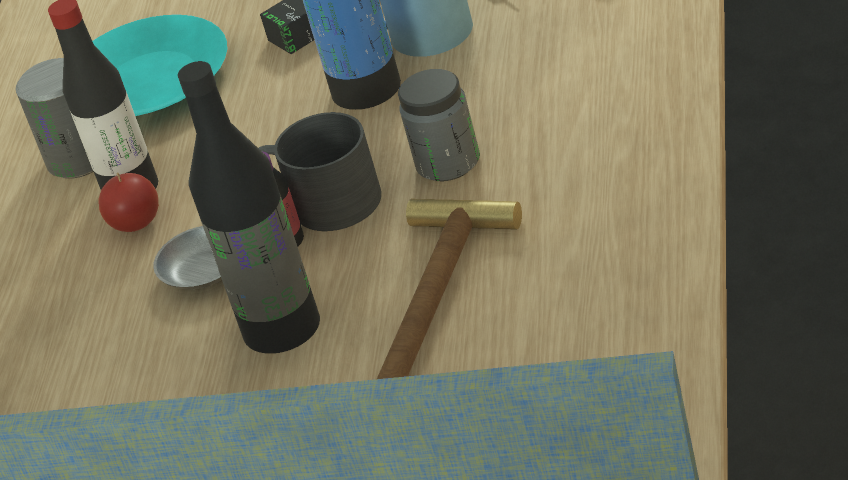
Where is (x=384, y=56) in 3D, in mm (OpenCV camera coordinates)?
(-41, -192, 2440)

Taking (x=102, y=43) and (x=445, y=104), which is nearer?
(x=445, y=104)

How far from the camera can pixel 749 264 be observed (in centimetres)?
349.8

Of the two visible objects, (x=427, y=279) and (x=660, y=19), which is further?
(x=660, y=19)

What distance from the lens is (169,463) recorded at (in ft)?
5.473

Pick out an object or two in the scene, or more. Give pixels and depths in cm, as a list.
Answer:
- jar [438, 125]: 228.4 cm

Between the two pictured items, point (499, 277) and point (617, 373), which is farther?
point (499, 277)

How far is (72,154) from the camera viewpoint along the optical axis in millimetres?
2455

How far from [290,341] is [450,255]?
172mm

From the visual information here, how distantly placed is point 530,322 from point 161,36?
0.702m

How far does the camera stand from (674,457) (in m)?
1.617

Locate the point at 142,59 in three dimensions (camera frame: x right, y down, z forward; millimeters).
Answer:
(-316, -203, 2623)

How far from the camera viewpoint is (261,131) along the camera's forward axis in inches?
97.29

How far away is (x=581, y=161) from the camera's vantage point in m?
2.311

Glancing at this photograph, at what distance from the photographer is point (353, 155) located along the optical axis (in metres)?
2.274

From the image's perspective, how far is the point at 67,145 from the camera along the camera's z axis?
2.447m

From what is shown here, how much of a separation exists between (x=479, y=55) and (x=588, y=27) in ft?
0.393

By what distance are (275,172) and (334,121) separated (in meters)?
0.103
